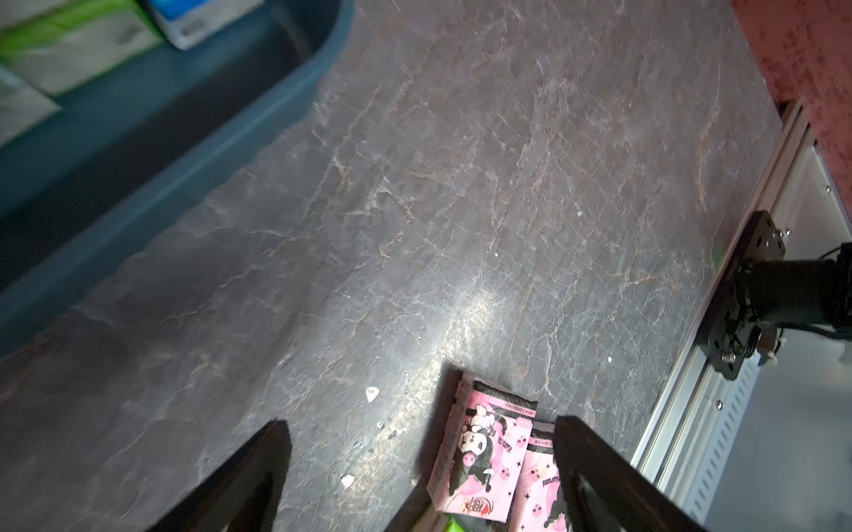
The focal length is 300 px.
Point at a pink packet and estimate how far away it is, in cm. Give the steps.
Pixel: (489, 424)
Edge pixels: (443, 439), (522, 463)
Size in pixels = √((522 - 443)² + (463 - 439)²) = 83 px
Actual size ≈ 5.3 cm
Depth = focal length · actual size / size in pixels = 300 · 5.3 / 83 = 19.2 cm
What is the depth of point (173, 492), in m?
0.148
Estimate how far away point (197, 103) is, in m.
0.154
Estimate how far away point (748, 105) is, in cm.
38.5
